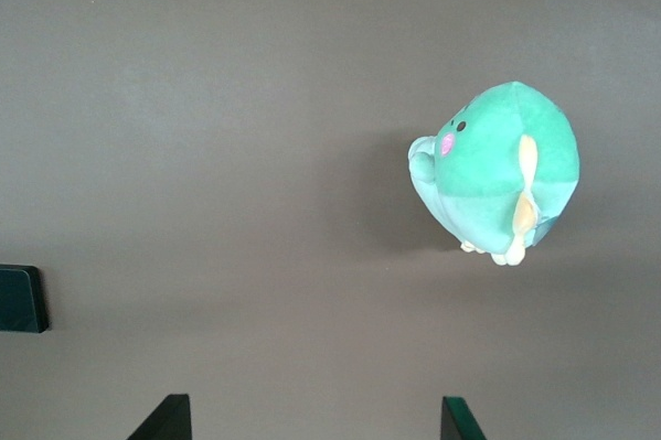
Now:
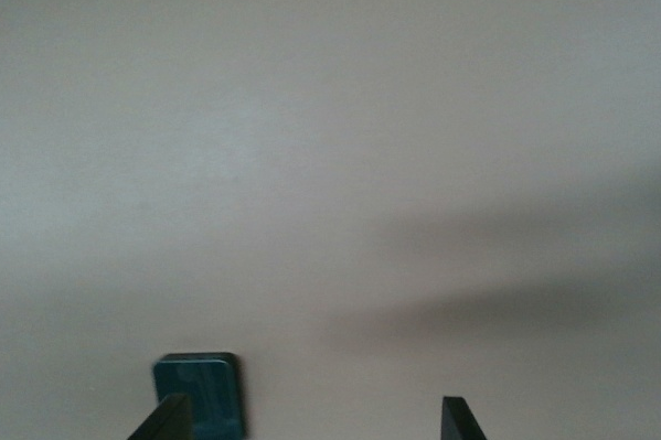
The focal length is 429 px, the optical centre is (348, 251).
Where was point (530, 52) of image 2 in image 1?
[229, 81]
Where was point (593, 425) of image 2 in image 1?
[274, 335]
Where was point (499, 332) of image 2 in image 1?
[213, 268]
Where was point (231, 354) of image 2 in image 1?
[34, 267]
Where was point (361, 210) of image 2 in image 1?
[121, 175]
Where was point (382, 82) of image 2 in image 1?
[133, 88]
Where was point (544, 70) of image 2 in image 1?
[238, 94]
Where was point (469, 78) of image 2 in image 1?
[190, 94]
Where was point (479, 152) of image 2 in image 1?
[197, 145]
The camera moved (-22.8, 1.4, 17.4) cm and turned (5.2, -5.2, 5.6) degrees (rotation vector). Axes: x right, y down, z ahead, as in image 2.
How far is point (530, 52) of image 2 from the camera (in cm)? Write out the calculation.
Same point in image 1: (229, 81)
Lens distortion: small
With the camera's turn undone = (229, 81) rotated by (-5.2, 5.2, -5.6) degrees = (260, 137)
Disparity in x = 260 - 530 = -270 px
Pixels from centre = 260 - 348 = -88 px
Depth = (focal length * move right - pixels from centre * move ahead) / disparity = (429 * (-22.8) - (-88) * 17.4) / (-270) = (-9781.2 - (-1531.2)) / (-270) = -8250 / (-270) = 30.6 cm
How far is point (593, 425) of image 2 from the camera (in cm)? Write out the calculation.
Same point in image 1: (274, 335)
Lens distortion: small
With the camera's turn undone = (274, 335) rotated by (-5.2, 5.2, -5.6) degrees = (323, 380)
Disparity in x = 323 - 593 = -270 px
Pixels from centre = 323 - 348 = -25 px
Depth = (focal length * move right - pixels from centre * move ahead) / disparity = (429 * (-22.8) - (-25) * 17.4) / (-270) = (-9781.2 - (-435)) / (-270) = -9346.2 / (-270) = 34.6 cm
